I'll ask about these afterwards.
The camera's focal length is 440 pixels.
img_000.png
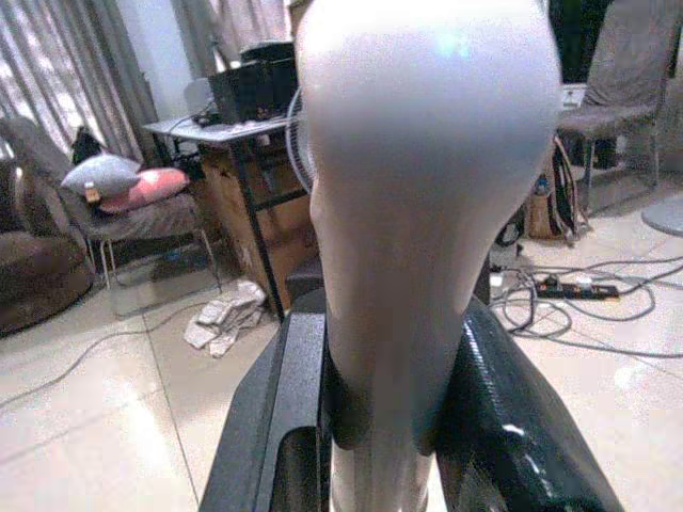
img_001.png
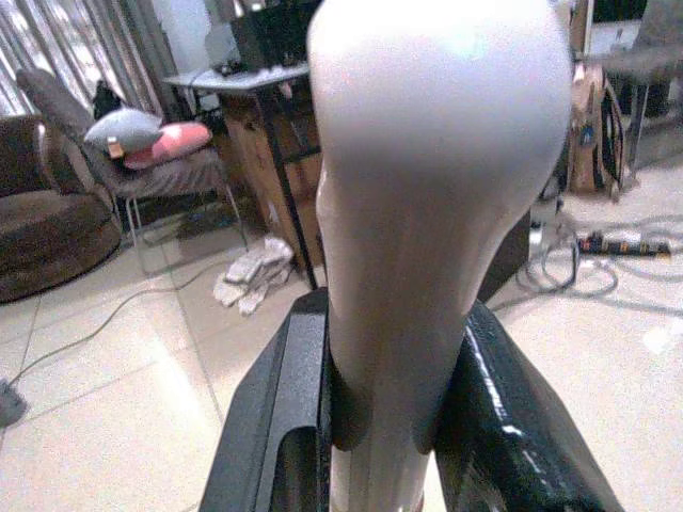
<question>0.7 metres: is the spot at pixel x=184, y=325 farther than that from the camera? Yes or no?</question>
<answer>yes</answer>
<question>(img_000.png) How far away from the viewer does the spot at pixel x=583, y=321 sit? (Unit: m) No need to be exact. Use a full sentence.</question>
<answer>The spot at pixel x=583, y=321 sits 1.19 metres from the camera.</answer>
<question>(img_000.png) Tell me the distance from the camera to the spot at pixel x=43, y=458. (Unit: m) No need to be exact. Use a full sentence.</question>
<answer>Relative to the camera, the spot at pixel x=43, y=458 sits at a depth of 1.06 metres.</answer>
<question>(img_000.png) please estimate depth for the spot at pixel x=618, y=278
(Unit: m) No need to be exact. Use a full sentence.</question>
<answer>The estimated depth of the spot at pixel x=618, y=278 from the camera is 1.33 metres.</answer>
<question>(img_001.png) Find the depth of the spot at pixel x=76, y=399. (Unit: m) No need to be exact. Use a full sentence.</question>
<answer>In camera coordinates, the spot at pixel x=76, y=399 has a depth of 1.12 metres.</answer>
